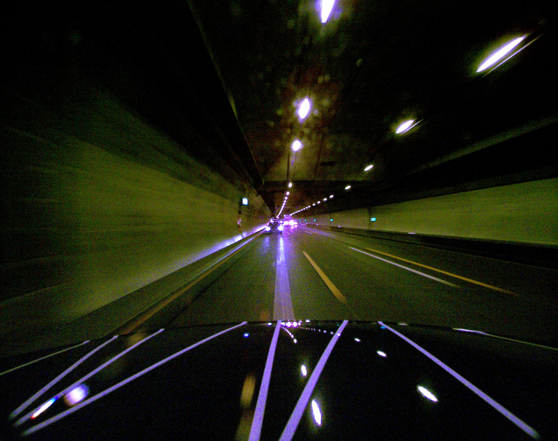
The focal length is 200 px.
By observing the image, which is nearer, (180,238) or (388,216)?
(180,238)

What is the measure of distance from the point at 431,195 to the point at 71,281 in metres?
19.7

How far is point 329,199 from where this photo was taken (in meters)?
34.8

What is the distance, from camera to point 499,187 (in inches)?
417

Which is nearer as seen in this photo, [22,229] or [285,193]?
[22,229]

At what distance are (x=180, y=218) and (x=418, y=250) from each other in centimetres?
1039

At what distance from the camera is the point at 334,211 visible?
42.5 meters

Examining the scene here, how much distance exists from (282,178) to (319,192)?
35.8 feet

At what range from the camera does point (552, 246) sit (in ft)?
27.9

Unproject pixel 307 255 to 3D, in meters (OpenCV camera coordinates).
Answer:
(1.27, 1.52, 9.06)

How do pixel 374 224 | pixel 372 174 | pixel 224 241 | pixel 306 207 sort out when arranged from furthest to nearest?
pixel 306 207, pixel 374 224, pixel 372 174, pixel 224 241

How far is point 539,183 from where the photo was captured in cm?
899

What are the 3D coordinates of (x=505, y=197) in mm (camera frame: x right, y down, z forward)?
(12054, -1318, 10498)

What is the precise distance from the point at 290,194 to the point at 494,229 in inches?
797

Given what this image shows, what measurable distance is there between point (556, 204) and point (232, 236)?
54.2ft

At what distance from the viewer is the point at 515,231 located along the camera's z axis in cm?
1006

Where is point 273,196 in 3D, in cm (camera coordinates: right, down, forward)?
(-97, -362, 2746)

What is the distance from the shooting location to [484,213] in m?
11.7

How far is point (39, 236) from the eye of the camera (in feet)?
9.64

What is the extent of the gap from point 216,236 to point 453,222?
16.0 metres

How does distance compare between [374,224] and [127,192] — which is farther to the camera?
[374,224]

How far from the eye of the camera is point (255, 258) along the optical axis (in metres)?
9.03

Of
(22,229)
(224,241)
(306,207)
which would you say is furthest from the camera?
(306,207)
